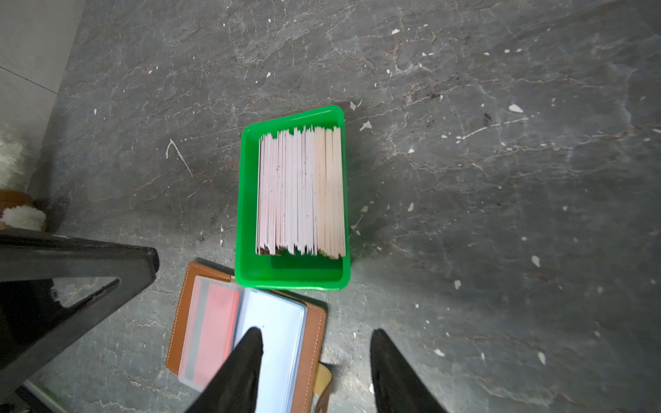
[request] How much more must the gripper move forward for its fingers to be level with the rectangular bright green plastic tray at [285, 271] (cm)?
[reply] The approach-axis offset between the TCP and the rectangular bright green plastic tray at [285, 271] is 9.4 centimetres.
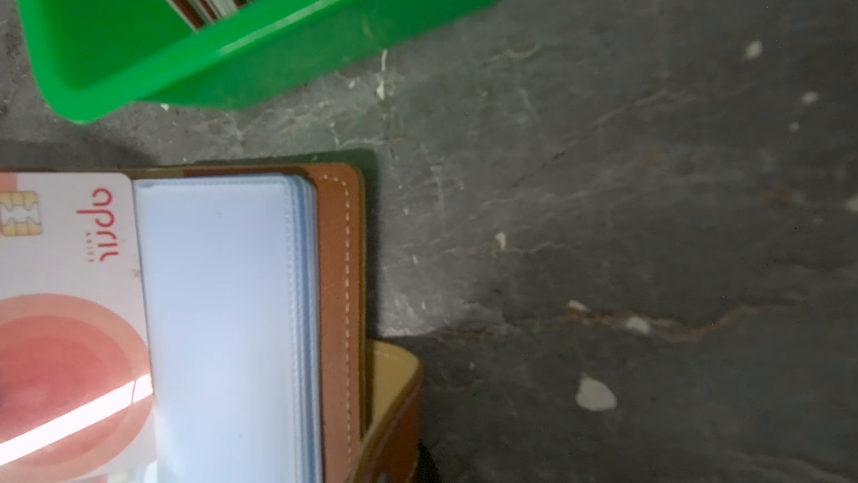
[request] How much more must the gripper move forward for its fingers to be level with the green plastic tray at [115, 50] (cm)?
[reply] The approach-axis offset between the TCP and the green plastic tray at [115, 50] is 2.4 centimetres.
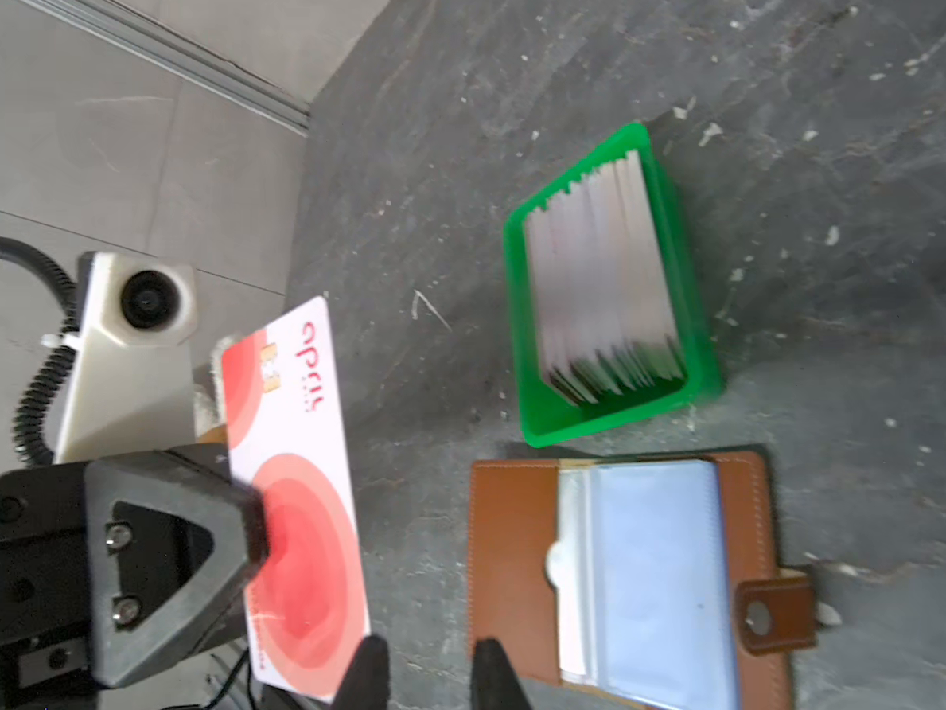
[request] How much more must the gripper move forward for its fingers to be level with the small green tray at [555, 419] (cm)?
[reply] The approach-axis offset between the TCP and the small green tray at [555, 419] is 17.1 centimetres.
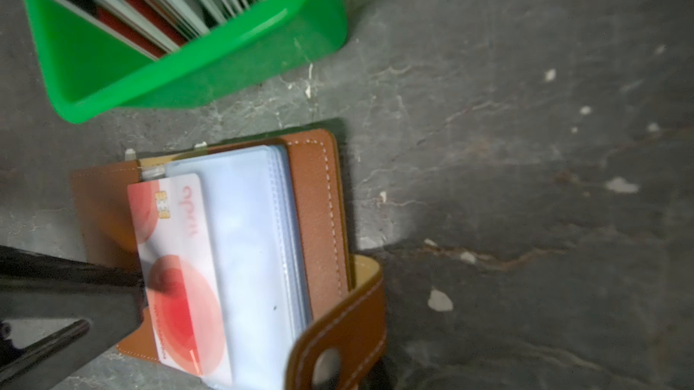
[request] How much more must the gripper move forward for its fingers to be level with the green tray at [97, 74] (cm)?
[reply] The approach-axis offset between the TCP and the green tray at [97, 74] is 3.2 centimetres.
